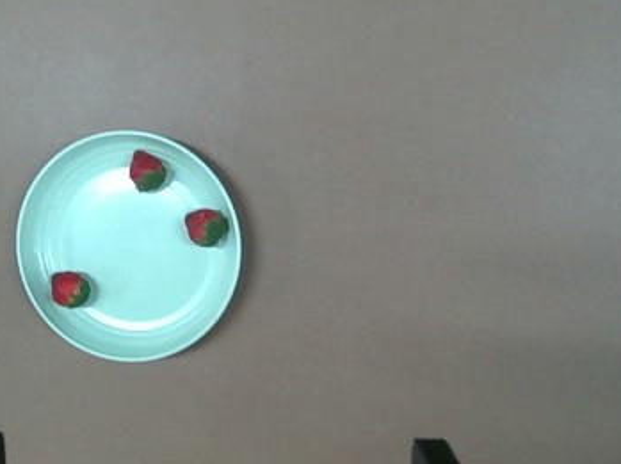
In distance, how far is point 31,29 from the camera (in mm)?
588

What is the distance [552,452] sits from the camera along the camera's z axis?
23.71 inches

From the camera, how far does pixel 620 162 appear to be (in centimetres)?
57.7

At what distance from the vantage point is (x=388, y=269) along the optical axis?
594mm

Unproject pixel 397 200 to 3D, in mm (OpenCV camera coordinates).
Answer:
(72, -27, 589)

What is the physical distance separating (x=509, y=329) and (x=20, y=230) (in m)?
0.426

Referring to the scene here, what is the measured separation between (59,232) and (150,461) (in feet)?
0.735

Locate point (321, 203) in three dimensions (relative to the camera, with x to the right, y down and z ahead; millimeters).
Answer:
(8, -25, 592)

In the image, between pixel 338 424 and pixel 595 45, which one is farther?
pixel 338 424

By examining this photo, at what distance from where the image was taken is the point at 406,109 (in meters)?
0.581

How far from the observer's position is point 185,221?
58.2 cm

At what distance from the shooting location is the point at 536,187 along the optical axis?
0.582 meters

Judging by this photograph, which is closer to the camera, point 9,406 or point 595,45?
point 595,45

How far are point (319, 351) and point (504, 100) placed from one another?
261 millimetres

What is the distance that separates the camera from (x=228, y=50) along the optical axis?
582mm

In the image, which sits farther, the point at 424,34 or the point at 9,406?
the point at 9,406

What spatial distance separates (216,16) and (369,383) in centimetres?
34.1
